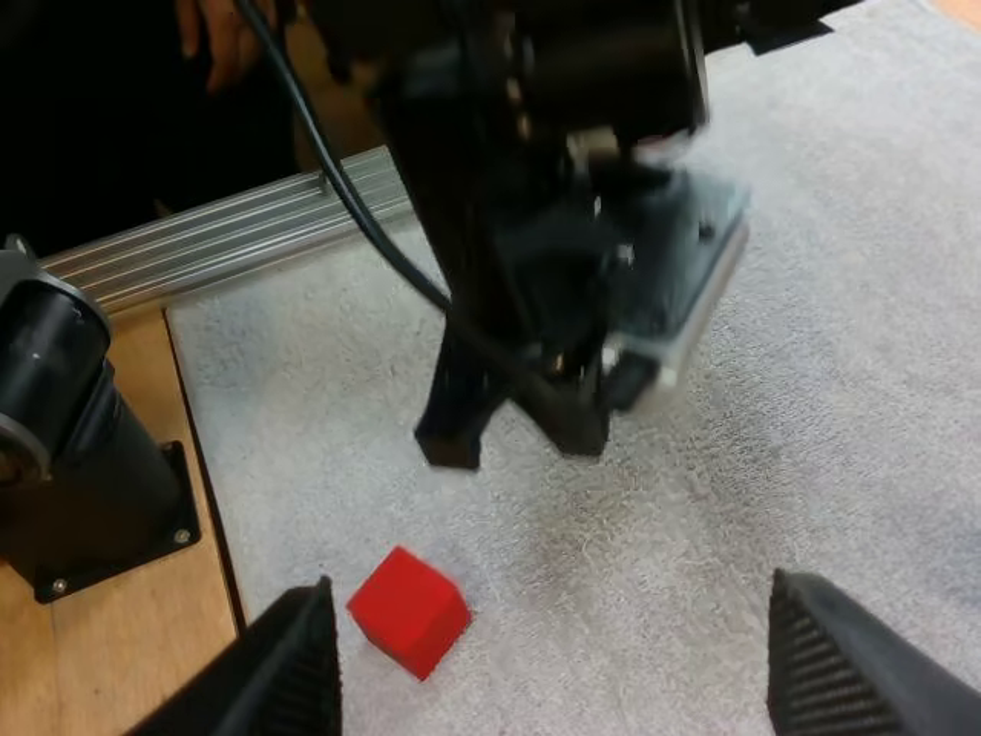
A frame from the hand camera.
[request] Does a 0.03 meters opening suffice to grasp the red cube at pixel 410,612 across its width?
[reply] no
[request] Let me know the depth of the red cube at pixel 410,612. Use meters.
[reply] 0.433
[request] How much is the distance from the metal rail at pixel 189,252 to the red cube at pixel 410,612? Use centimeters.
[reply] 35.7
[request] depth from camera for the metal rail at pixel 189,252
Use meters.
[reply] 0.669
